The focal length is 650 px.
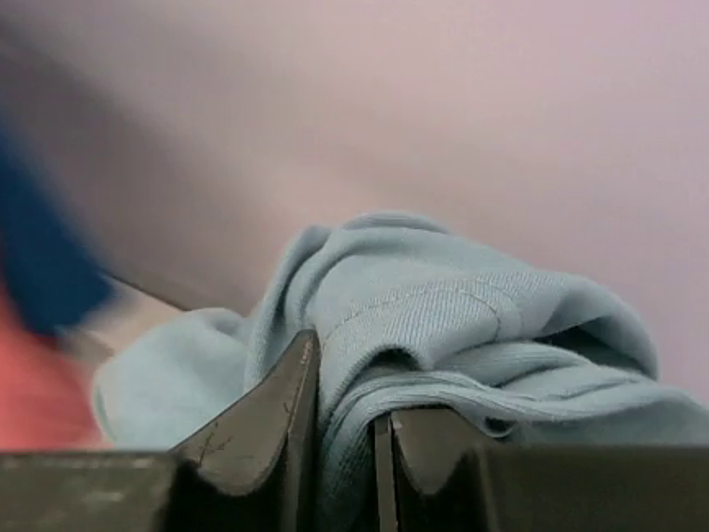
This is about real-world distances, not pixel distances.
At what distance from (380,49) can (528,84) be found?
85 millimetres

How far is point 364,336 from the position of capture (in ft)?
0.403

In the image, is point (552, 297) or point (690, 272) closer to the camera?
point (552, 297)

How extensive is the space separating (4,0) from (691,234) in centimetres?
48.2

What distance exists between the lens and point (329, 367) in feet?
0.399

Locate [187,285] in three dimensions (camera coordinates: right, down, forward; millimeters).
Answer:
(-164, 19, 631)

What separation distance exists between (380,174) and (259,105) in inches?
3.68

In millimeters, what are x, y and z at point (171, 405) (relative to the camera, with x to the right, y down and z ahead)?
(-48, 36, 167)

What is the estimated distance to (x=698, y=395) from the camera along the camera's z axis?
474 millimetres

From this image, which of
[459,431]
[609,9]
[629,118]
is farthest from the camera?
[629,118]

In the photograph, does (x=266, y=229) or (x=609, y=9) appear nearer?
(x=609, y=9)

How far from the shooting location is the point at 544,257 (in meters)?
0.434

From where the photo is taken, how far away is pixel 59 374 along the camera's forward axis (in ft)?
1.337

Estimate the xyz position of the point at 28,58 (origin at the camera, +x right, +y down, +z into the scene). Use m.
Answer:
(-0.247, -0.158, 0.479)

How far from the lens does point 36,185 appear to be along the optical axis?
33.5 cm

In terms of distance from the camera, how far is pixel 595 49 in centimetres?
32.0

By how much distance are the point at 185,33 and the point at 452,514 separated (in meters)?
0.417

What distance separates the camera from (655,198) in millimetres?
368

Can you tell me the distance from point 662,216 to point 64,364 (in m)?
0.378

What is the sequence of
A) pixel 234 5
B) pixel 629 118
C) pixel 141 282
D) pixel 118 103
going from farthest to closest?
pixel 141 282, pixel 118 103, pixel 234 5, pixel 629 118

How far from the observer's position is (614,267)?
0.418 m

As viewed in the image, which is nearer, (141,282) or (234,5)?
(234,5)

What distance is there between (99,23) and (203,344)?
346 mm
